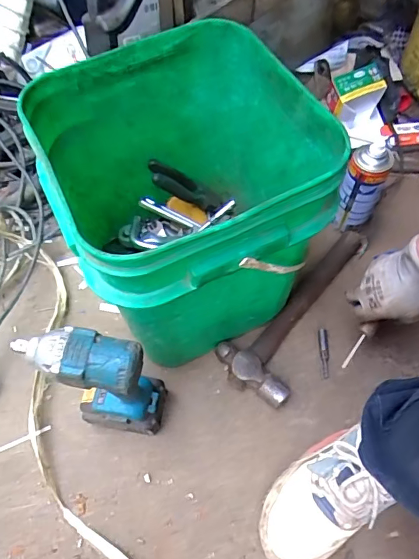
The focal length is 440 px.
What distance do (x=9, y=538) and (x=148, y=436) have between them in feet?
0.767

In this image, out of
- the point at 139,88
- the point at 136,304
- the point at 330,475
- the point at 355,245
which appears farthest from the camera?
the point at 355,245

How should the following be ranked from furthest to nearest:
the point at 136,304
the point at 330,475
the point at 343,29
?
the point at 343,29
the point at 330,475
the point at 136,304

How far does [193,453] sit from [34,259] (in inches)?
17.11

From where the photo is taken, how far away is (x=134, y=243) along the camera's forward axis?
722mm

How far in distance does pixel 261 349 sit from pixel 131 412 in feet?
0.751

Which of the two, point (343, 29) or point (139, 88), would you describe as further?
point (343, 29)

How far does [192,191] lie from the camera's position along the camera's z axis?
771 mm

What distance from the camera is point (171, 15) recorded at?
0.683 metres

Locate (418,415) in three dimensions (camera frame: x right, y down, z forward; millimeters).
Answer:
(145, 95, 302)

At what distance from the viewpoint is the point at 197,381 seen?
0.711m

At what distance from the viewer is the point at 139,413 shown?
60.6 centimetres

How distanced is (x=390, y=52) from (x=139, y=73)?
0.560 m

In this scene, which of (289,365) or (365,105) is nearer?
(289,365)

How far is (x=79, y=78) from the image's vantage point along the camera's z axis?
0.567 meters

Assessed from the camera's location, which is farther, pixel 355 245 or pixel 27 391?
pixel 355 245

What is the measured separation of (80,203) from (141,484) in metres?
0.439

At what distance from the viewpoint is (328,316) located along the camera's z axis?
2.426ft

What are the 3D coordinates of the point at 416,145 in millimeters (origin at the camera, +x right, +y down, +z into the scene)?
(396, -255, 862)

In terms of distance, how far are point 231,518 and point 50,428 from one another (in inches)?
12.08

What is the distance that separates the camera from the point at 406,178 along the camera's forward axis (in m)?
0.834

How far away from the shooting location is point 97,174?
0.689 m

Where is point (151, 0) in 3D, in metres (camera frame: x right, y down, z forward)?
(-0.095, -0.453, 0.739)
